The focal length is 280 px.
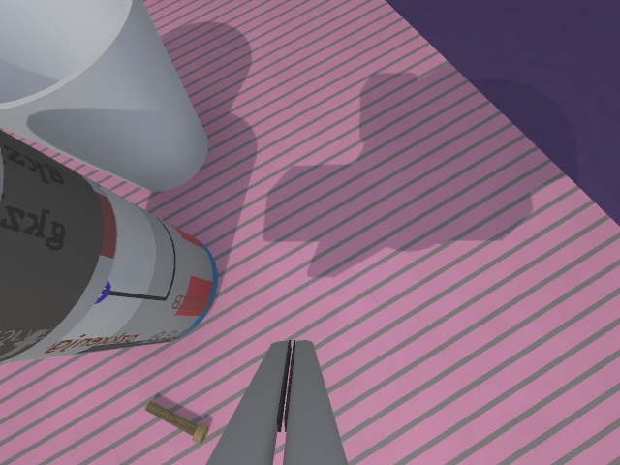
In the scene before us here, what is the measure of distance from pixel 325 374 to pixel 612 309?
153mm

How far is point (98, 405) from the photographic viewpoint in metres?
0.16

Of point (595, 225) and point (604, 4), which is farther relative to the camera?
point (604, 4)

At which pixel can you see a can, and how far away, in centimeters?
(89, 264), 8.2 centimeters

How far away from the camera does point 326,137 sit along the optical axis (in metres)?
0.19

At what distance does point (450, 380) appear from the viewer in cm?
14.3

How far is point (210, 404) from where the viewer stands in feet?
0.50

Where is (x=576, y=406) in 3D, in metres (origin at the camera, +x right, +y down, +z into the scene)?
(0.128, 0.084, 0.134)

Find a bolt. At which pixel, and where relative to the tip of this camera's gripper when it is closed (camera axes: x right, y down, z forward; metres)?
[178, 421], offset (-0.062, 0.054, 0.034)

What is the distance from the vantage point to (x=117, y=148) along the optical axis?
0.454 ft

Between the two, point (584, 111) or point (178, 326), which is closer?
point (178, 326)

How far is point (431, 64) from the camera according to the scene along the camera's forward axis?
0.665 feet

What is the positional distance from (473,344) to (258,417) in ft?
0.41

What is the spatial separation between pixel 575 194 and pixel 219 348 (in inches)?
8.92

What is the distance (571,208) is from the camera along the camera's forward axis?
162mm

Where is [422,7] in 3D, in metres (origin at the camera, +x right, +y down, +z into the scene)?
(0.531, -1.059, 1.310)

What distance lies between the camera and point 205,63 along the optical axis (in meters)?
0.23

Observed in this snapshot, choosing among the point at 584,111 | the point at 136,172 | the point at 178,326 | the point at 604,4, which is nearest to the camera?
the point at 178,326

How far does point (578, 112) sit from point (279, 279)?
57.61 inches

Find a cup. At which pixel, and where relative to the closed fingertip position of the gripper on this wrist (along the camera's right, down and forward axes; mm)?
[103,99], offset (-77, -99, 2)
